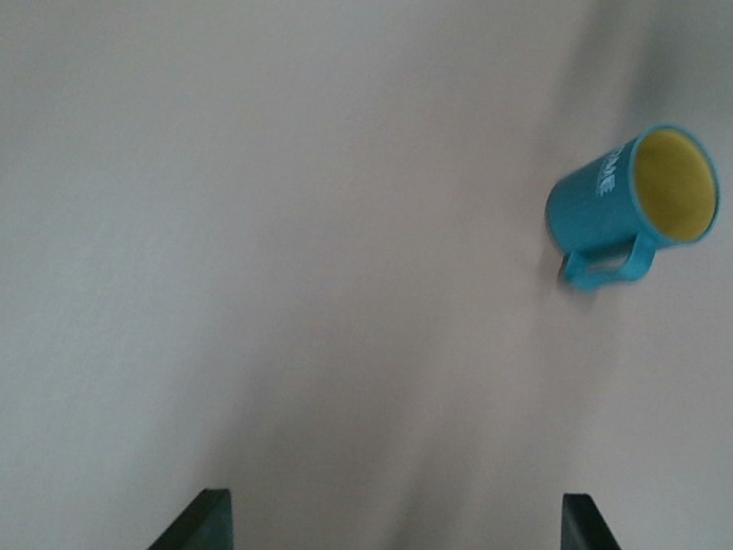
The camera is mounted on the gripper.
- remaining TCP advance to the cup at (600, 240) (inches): 8.8
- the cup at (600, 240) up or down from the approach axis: up
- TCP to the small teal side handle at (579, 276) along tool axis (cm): 24.3
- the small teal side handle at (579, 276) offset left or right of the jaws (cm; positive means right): 11.4
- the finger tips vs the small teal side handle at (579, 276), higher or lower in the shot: lower
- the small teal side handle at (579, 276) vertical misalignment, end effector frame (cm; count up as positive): 5.1
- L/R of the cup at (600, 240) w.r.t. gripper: right
